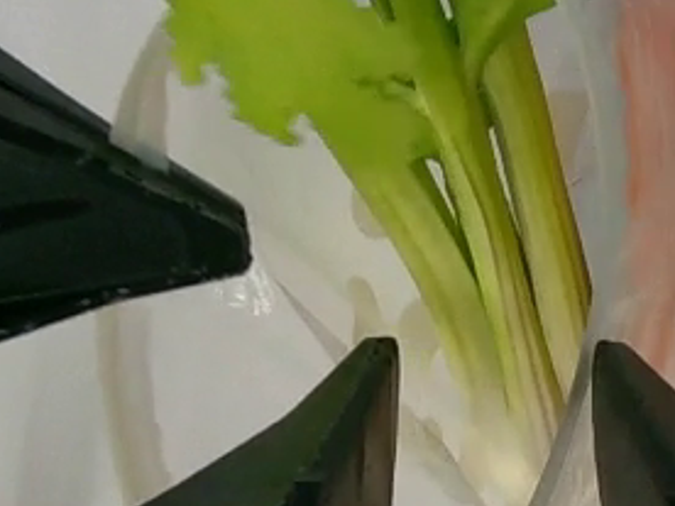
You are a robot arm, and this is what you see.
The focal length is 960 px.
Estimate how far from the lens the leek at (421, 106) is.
about 17.6 centimeters
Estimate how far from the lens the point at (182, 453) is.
about 55.7 centimeters
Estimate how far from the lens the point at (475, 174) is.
about 17.9 centimeters
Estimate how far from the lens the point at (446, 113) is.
about 17.4 centimeters
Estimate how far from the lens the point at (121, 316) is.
about 59.9 centimeters
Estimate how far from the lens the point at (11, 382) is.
about 66.9 centimeters
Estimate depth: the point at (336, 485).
about 9.4 centimeters
